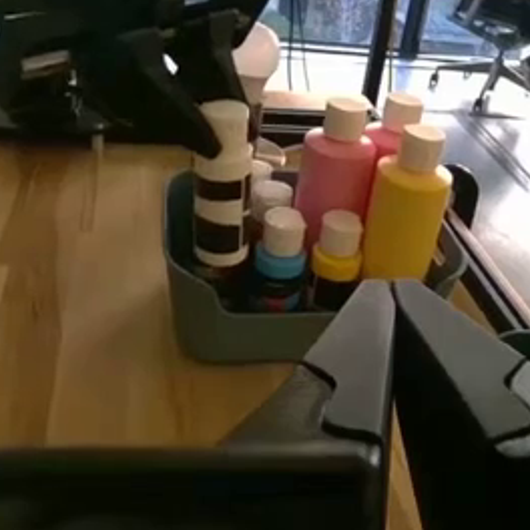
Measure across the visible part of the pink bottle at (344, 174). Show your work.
True size ≈ 4.7 cm
Edge pixels: (302, 168), (371, 179)
Size in the image = √((371 − 302)² + (179 − 168)²) = 70 px
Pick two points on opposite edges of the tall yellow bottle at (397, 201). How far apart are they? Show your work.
True size ≈ 4.6 cm
Edge pixels: (372, 196), (443, 211)
Size in the image = √((443 − 372)² + (211 − 196)²) = 73 px
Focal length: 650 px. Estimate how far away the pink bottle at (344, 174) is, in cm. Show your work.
Distance = focal length × true size / size in the image = 650 × 4.7 / 70 = 43.6 cm
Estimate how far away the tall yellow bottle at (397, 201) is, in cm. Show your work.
Distance = focal length × true size / size in the image = 650 × 4.6 / 73 = 41.0 cm
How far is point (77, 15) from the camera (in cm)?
35.8
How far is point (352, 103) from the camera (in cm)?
43.7
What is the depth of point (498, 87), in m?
3.67
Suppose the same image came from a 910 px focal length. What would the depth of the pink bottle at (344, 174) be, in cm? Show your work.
Distance = focal length × true size / size in the image = 910 × 4.7 / 70 = 61.1 cm
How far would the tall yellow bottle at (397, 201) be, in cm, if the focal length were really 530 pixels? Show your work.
Distance = focal length × true size / size in the image = 530 × 4.6 / 73 = 33.4 cm
